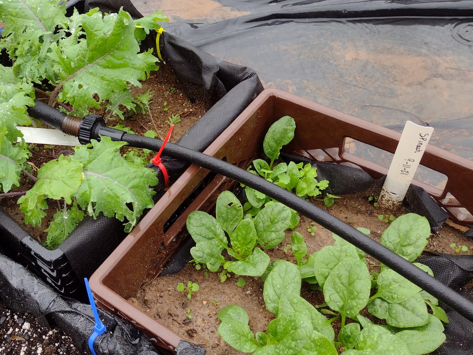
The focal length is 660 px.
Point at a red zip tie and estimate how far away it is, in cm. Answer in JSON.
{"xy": [158, 157], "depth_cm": 67.8}
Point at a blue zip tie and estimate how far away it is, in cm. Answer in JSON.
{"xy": [96, 319], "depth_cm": 60.6}
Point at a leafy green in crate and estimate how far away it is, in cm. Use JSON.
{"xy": [356, 342], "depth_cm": 59.8}
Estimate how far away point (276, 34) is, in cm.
95.6
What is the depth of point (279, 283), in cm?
62.6
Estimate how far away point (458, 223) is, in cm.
68.3
